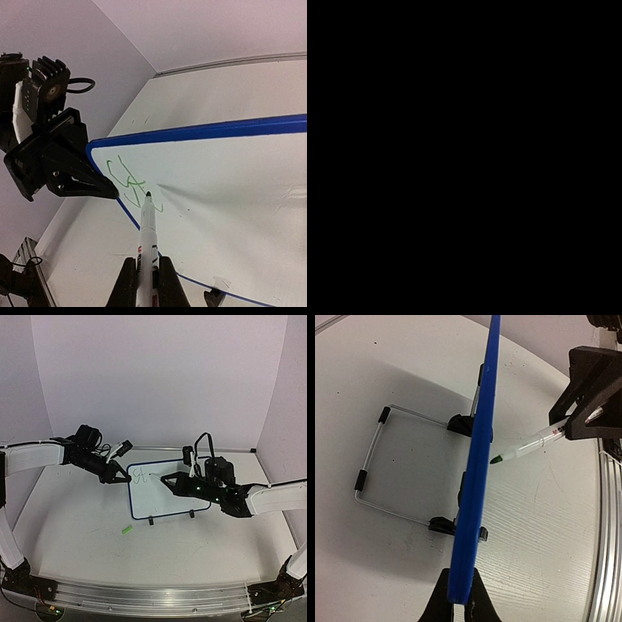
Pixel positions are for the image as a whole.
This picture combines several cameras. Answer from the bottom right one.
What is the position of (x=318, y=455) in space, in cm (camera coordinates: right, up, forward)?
(-20.3, 1.6, 24.6)

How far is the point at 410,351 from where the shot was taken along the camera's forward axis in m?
0.394

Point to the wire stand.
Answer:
(361, 479)

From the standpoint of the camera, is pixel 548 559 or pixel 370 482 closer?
pixel 370 482

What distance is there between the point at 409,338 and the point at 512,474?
14.33 inches

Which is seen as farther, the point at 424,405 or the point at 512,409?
the point at 512,409

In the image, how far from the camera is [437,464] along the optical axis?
30.5cm

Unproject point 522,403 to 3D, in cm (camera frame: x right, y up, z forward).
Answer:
(11.5, 13.8, 43.7)

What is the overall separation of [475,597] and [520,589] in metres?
0.244

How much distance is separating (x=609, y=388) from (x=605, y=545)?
343 mm

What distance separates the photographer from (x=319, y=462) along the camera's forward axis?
0.796ft

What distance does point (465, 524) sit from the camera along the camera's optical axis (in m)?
0.056

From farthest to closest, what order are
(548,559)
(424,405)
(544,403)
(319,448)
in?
(544,403)
(424,405)
(548,559)
(319,448)

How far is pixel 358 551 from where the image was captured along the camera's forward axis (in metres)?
0.219

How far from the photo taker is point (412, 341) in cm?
41.1

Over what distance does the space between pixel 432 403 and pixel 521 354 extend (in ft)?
1.162

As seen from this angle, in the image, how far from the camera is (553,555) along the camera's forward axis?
307 mm

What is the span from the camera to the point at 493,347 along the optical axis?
0.093 meters
